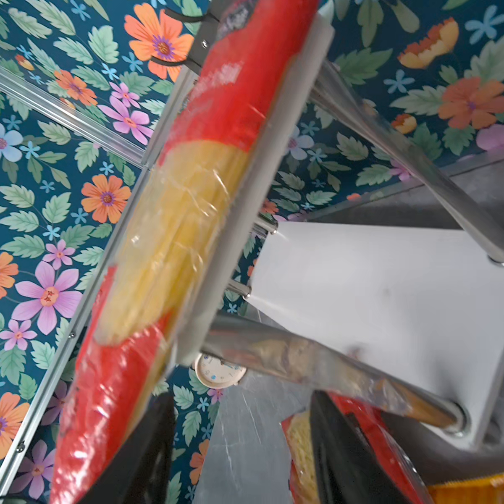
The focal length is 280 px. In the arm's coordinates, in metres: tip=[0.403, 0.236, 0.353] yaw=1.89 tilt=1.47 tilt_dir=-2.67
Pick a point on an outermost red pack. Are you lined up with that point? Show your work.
Outermost red pack: pixel (175, 244)
Where the gripper would land if it went straight down: right of the image
Error right in the image ≈ -0.001 m
Error up in the image ≈ 0.059 m
Image right, in the arm's axes = (cos(yaw), sin(yaw)) = (cos(1.89), sin(1.89)) = (-0.314, 0.949)
Image up, in the arm's axes = (-sin(yaw), cos(yaw)) = (-0.949, -0.314)
Move = error right × image right + error up × image up = -0.001 × (-0.314, 0.949) + 0.059 × (-0.949, -0.314) = (-0.056, -0.019) m
New position = tip + move = (0.403, 0.236) + (-0.056, -0.019) = (0.347, 0.217) m
Distance to move = √((-0.056)² + (-0.019)²) = 0.059 m
Lined up (within 0.02 m)? 0.059 ≥ 0.02, so no
